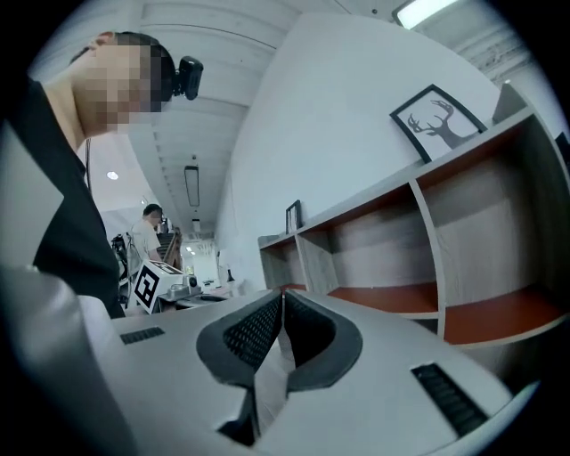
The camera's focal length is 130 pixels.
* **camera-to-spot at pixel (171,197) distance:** 2476 mm
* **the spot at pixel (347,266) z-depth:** 393 mm
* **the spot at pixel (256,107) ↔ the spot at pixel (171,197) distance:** 2749 mm
